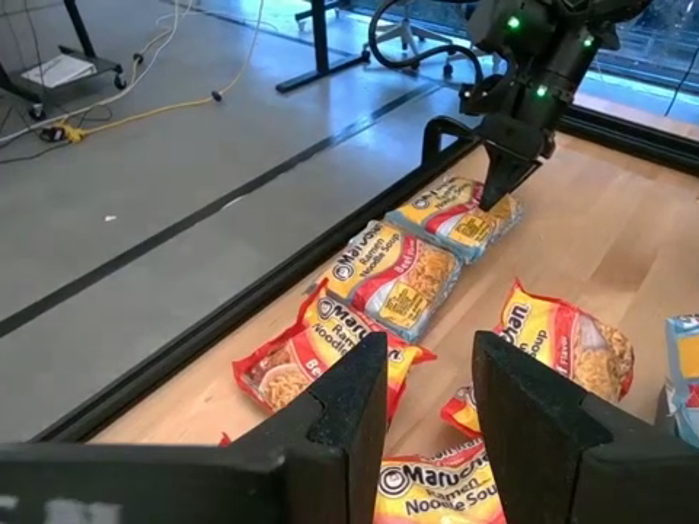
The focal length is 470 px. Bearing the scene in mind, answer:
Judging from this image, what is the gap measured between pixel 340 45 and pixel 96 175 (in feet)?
6.503

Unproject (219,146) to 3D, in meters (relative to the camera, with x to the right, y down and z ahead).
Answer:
(-0.656, -0.588, 2.452)

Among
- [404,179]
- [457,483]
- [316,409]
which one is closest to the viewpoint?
[316,409]

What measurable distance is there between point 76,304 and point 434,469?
1682 millimetres

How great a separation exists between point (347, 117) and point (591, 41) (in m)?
2.318

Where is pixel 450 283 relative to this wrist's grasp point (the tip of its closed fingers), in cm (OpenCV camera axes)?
(8.4, 0.1, 35.8)

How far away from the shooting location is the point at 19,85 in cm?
268.1

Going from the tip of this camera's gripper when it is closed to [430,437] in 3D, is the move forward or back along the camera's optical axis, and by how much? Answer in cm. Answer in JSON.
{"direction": "forward", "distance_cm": 26.2}

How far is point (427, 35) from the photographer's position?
3.289 m

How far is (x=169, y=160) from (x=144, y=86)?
0.957 m

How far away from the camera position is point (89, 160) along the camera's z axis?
2374 millimetres

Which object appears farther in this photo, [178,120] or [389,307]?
[178,120]

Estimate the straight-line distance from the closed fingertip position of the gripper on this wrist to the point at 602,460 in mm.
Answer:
57

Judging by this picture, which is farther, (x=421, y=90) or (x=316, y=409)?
(x=421, y=90)

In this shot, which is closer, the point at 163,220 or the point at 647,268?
the point at 647,268

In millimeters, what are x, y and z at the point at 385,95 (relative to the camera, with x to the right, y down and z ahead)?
(223, -1016, 2872)

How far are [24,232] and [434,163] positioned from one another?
1.946 m

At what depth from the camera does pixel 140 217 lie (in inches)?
79.90

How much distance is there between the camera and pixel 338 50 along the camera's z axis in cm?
338.0

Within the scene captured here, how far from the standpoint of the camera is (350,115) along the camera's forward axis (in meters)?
2.684

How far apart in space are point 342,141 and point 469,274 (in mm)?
2061

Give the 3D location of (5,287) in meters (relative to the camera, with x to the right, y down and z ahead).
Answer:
(-1.216, 0.091, 1.751)

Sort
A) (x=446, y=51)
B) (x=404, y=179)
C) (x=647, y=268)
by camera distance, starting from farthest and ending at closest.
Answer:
(x=446, y=51)
(x=404, y=179)
(x=647, y=268)

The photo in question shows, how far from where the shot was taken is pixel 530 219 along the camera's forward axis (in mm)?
573

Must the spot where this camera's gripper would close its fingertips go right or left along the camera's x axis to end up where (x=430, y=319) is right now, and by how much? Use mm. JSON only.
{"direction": "right", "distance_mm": 57}

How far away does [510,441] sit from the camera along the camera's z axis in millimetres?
79

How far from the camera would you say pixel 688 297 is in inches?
18.40
